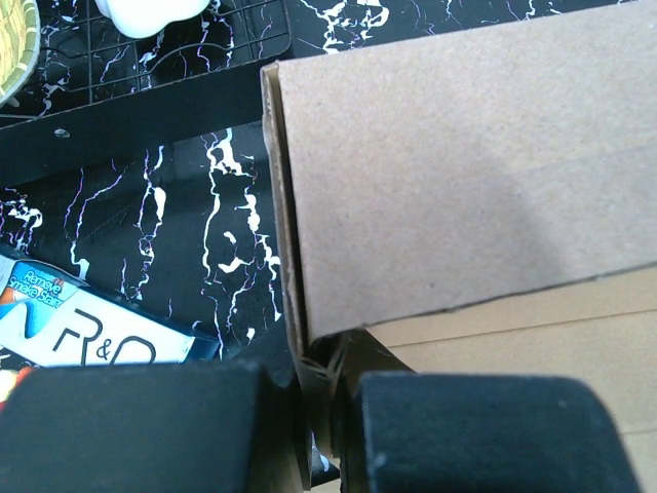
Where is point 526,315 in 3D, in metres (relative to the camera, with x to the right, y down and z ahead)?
(0.112, 0.037, 0.227)

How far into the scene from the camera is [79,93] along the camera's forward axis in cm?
33.3

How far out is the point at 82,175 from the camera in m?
0.307

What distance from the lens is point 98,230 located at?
29.0 cm

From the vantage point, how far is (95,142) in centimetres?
25.7

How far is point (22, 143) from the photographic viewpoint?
0.245 meters

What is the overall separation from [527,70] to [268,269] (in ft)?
0.657

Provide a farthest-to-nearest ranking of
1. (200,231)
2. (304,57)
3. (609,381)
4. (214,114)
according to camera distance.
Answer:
1. (304,57)
2. (200,231)
3. (214,114)
4. (609,381)

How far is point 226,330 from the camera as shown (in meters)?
0.255

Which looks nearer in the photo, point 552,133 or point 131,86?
point 552,133

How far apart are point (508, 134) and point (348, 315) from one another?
53 millimetres

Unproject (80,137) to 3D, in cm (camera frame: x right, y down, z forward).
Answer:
(-15.8, -7.1, 25.0)

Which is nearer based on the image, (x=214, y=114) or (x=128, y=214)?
(x=214, y=114)

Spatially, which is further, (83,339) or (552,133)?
(83,339)

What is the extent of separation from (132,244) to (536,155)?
27.1 centimetres

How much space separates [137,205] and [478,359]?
0.253 m

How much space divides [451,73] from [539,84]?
20 millimetres

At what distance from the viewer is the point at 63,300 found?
233mm

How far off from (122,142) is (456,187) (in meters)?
0.250

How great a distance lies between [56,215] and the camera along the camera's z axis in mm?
298

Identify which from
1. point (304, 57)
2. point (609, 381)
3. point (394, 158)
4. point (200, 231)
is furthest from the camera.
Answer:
point (304, 57)

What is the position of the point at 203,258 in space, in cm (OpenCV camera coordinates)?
(-8.6, 0.5, 27.3)

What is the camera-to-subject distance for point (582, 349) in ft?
0.723
